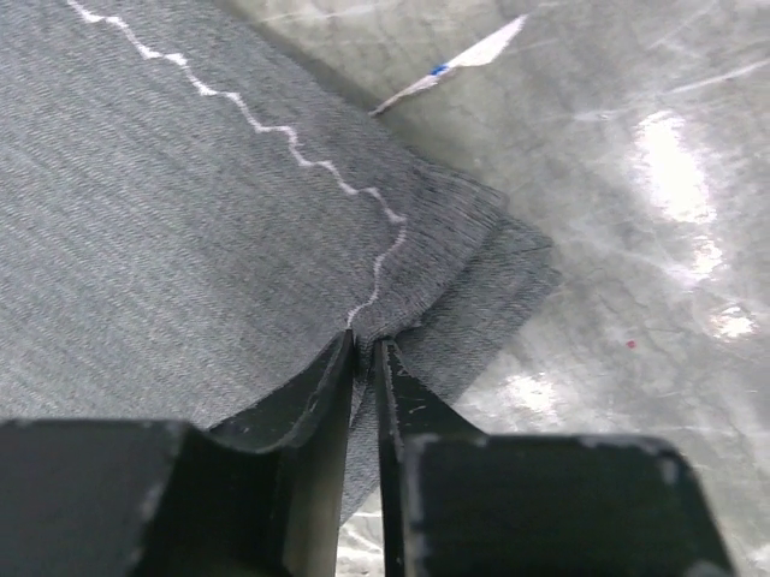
1. Euclidean distance, fingertips → the cloth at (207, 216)?
Around 7.2 centimeters
